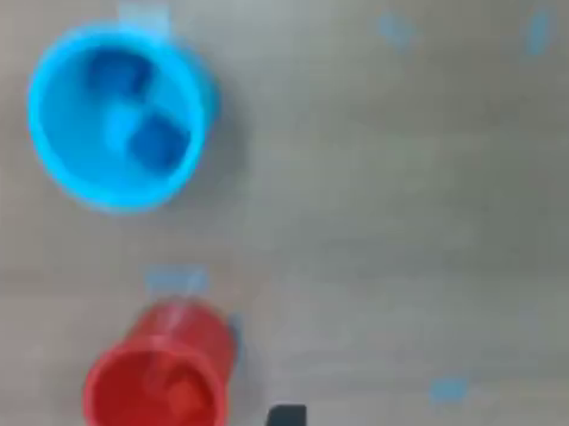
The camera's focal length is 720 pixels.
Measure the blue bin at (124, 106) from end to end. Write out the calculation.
Real size ≈ 10.1 cm
Edges: (31, 85), (201, 150)
Size in the image = √((201 − 31)² + (150 − 85)²) = 182 px
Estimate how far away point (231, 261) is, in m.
0.530
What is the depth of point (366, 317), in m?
0.544
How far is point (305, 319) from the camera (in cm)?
54.5
